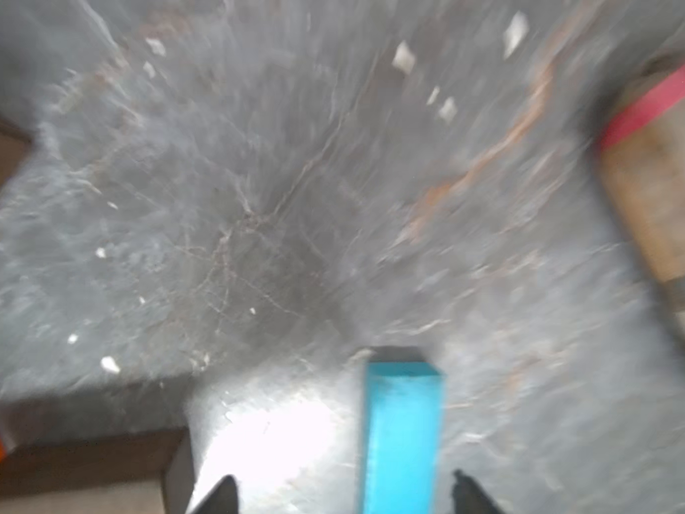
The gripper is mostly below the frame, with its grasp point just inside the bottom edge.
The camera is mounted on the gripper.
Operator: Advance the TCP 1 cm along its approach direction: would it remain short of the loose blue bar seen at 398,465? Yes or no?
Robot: Yes
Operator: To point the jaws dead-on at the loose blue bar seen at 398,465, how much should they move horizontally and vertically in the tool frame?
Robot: 0.018 m right / 0.031 m down
